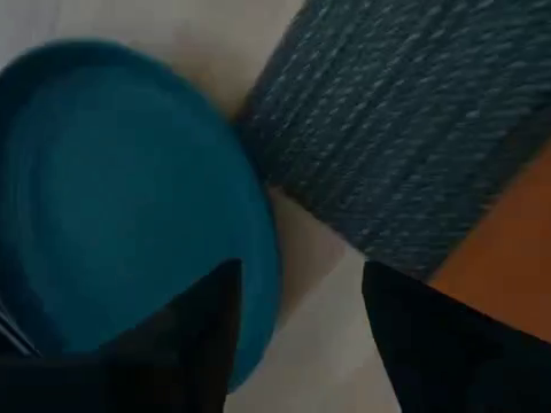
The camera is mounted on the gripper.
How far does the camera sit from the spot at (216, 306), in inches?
Around 2.9 inches.
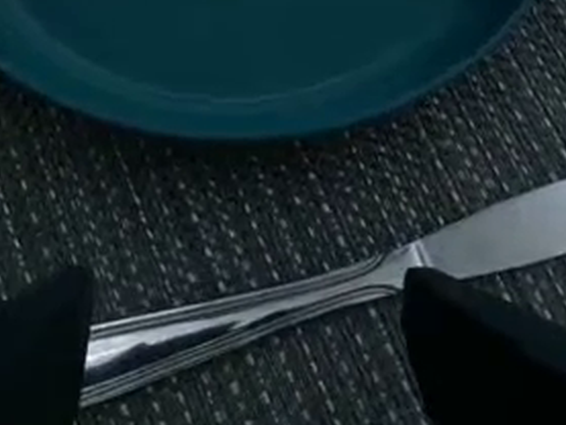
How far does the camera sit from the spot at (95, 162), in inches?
Around 7.7 inches.
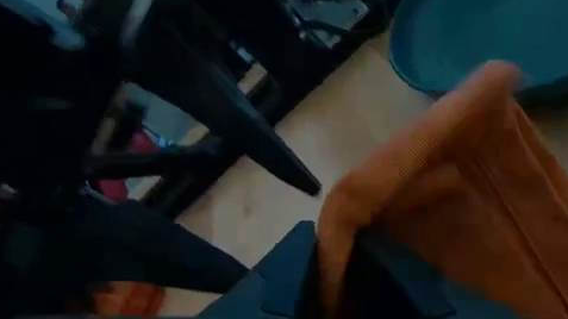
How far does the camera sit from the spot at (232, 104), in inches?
Around 5.1 inches.
